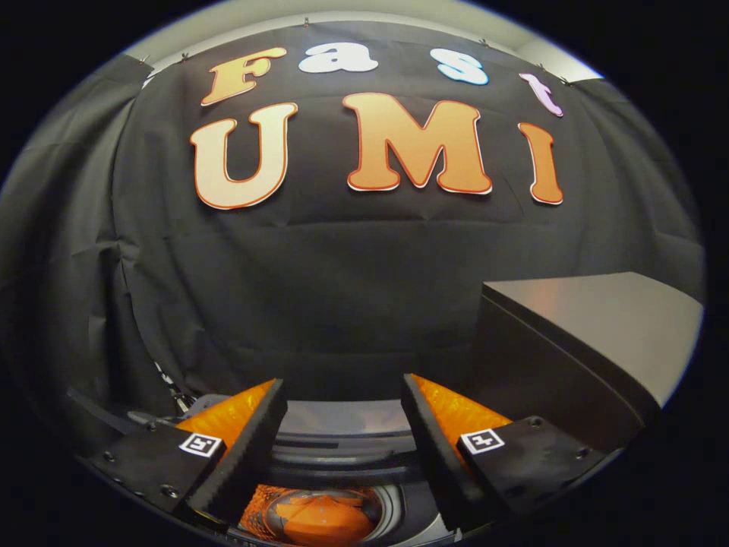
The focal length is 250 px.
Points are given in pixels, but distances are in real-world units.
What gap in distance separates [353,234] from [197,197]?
32.6 cm

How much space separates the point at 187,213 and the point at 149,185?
0.175 m

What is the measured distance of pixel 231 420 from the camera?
3.01 inches

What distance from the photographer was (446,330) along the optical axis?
17.38 inches

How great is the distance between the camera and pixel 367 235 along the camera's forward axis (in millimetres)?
405

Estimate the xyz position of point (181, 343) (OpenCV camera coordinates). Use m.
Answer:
(-0.427, 0.190, 0.433)

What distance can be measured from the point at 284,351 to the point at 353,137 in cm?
47.7

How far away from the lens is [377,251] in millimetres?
410

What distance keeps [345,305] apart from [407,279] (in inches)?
4.73

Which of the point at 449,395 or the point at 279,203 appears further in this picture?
the point at 279,203

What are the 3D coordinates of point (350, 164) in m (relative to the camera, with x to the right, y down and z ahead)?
(-0.021, -0.213, 0.379)

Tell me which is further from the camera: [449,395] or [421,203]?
[421,203]

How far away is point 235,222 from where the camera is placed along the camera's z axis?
0.393 meters

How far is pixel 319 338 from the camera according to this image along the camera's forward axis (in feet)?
1.426

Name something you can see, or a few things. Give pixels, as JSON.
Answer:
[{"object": "washing machine", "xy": [339, 463]}]

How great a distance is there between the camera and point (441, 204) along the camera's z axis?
15.64 inches

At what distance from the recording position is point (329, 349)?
0.439 meters

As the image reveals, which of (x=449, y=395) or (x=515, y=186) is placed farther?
(x=515, y=186)
